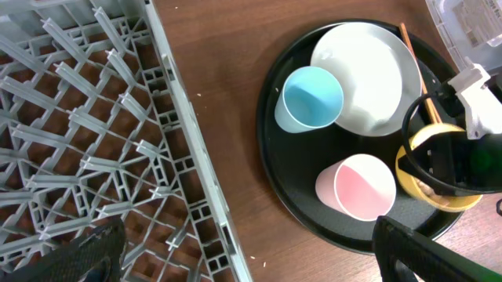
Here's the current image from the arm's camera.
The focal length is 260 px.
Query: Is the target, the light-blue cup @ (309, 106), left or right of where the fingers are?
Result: right
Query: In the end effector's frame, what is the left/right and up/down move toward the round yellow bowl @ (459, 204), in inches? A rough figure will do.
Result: 11in to the right, 6in down
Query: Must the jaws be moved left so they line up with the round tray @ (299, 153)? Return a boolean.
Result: false
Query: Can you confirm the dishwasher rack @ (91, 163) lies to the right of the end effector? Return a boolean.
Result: false
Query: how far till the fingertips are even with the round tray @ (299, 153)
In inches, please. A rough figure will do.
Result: 10in
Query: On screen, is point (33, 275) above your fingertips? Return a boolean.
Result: false
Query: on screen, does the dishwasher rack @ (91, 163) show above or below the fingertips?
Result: above
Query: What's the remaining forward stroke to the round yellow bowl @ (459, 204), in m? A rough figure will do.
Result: 0.19m
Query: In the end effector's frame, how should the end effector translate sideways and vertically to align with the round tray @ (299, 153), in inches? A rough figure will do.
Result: 3in to the right, 4in down
